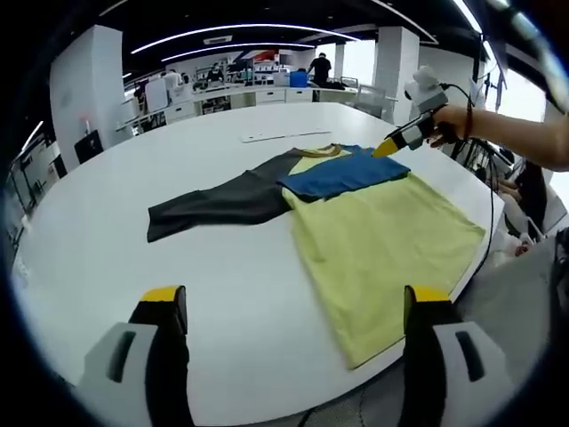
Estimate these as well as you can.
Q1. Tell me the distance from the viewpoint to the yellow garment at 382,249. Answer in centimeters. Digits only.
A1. 22.6

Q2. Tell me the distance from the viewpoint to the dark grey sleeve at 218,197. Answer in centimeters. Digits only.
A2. 29.8

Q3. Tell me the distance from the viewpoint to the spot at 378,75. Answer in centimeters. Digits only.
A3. 338.6

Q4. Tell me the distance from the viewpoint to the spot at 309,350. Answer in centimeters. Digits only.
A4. 13.8

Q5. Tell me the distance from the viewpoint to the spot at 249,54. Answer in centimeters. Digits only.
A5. 461.9

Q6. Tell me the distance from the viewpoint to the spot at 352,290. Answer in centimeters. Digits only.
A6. 18.4

